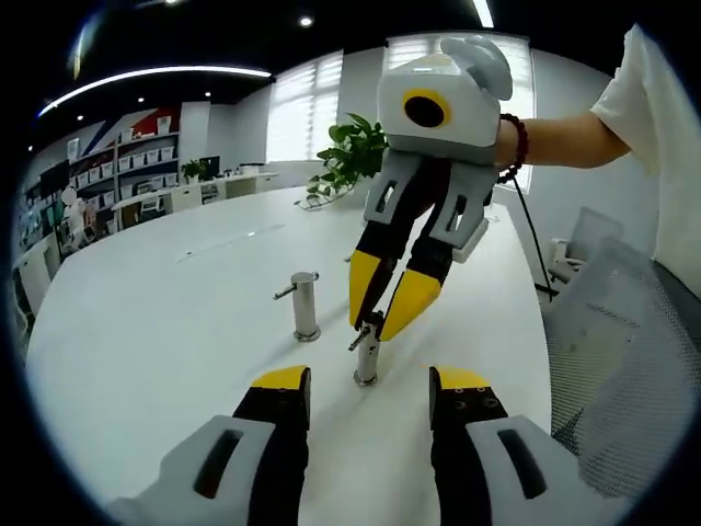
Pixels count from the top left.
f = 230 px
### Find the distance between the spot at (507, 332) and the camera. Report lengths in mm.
234

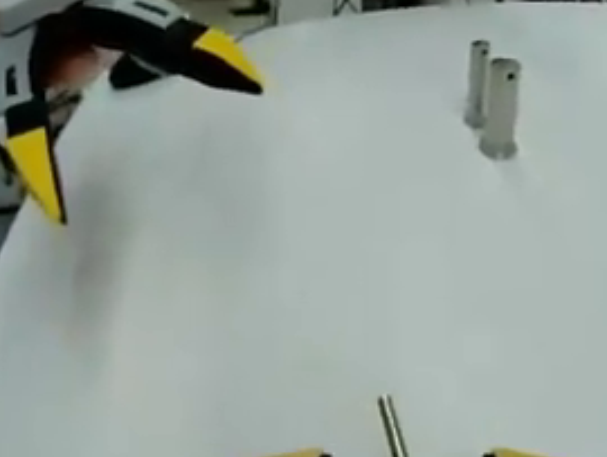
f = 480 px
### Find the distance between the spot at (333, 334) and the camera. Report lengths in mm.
211

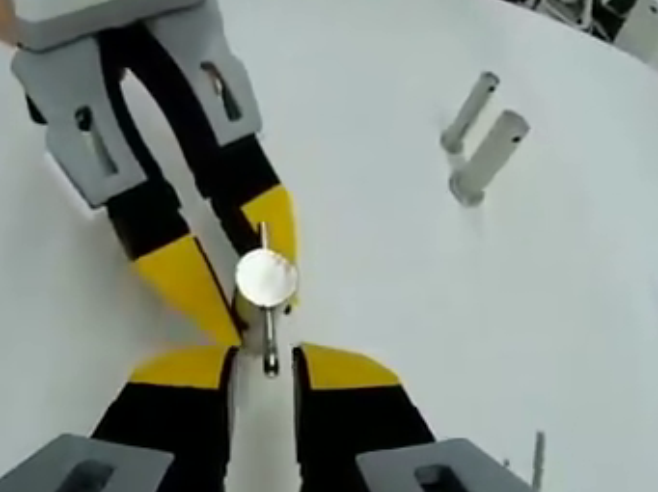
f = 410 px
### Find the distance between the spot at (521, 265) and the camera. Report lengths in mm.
243

